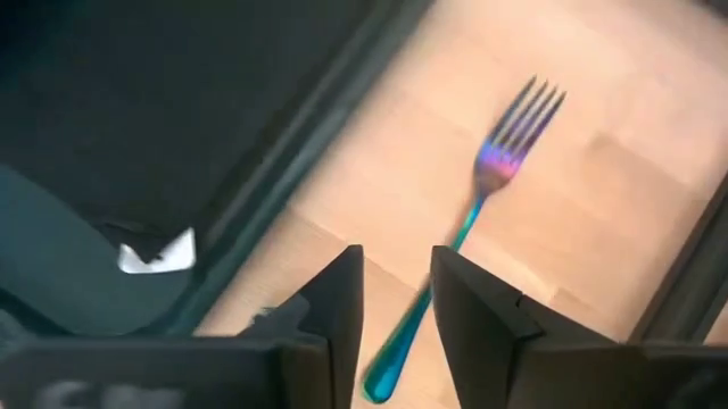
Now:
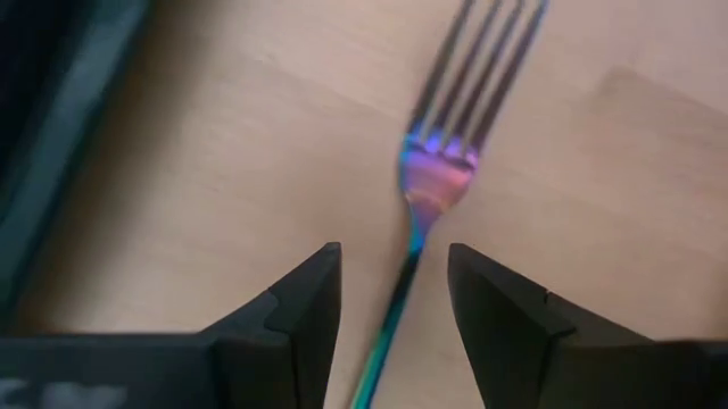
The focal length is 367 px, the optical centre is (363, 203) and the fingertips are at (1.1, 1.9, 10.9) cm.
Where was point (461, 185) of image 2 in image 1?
[507, 177]
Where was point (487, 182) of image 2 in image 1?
[521, 186]
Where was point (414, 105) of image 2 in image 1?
[490, 131]
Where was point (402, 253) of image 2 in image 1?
[469, 208]
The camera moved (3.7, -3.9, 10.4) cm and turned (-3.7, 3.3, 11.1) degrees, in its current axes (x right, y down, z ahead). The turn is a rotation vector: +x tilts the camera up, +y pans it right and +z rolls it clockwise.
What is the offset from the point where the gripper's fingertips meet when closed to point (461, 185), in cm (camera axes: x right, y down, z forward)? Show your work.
In image 1: (507, 177)
Lens distortion: small
Without the rotation = (507, 177) rotated by (3.7, -3.3, -11.1) degrees = (475, 129)
Parallax in y = 129 - 185 = -56 px
Pixels from centre = 129 - 203 = -74 px
Depth = (focal length × move down - pixels from centre × move ahead) / parallax = (367 × (-3.9) - (-74) × 10.4) / (-56) = (-1431.3 - (-769.6)) / (-56) = -661.7 / (-56) = 11.8 cm
Right of the camera = (x - centre x) × depth / focal length = (461 - 363) × 11.8 / 367 = 3.2 cm
Down from the camera = (y - centre y) × depth / focal length = (185 - 203) × 11.8 / 367 = -0.6 cm
Offset = (right, down, depth) - fingertips = (3.2, -0.6, 11.8) - (1.1, 1.9, 10.9) = (2.1, -2.5, 0.9) cm
Is that point where the fingertips would close? no
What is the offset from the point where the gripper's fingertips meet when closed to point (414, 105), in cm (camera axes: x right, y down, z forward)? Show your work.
In image 1: (490, 131)
Lens distortion: small
Without the rotation = (490, 131) rotated by (3.7, -3.3, -11.1) degrees = (450, 86)
Parallax in x = 450 - 414 = 36 px
Pixels from centre = 450 - 363 = 87 px
Depth = (focal length × move right - pixels from centre × move ahead) / parallax = (367 × 3.7 - 87 × 10.4) / 36 = (1357.9 - 904.8) / 36 = 453.1 / 36 = 12.6 cm
Right of the camera = (x - centre x) × depth / focal length = (414 - 363) × 12.6 / 367 = 1.8 cm
Down from the camera = (y - centre y) × depth / focal length = (105 - 203) × 12.6 / 367 = -3.4 cm
Offset = (right, down, depth) - fingertips = (1.8, -3.4, 12.6) - (1.1, 1.9, 10.9) = (0.7, -5.3, 1.7) cm
Is that point where the fingertips would close? no
